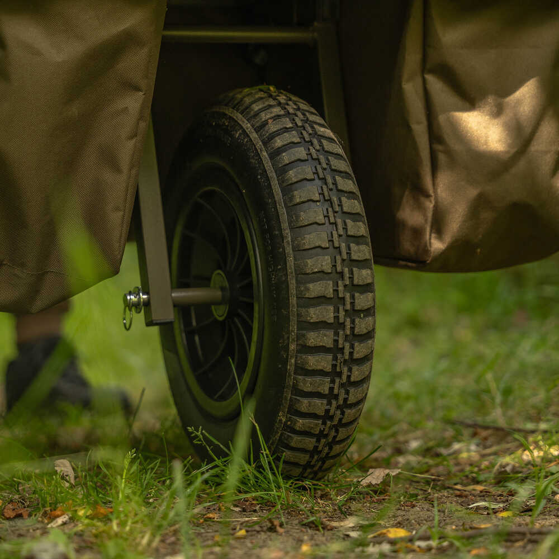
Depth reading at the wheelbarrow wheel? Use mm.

I'd say 1061 mm.

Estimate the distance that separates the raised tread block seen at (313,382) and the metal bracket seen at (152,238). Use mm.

It comes to 232 mm.

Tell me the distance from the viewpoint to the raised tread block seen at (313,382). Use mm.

It's about 1036 mm away.

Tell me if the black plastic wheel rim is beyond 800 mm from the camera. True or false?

True.

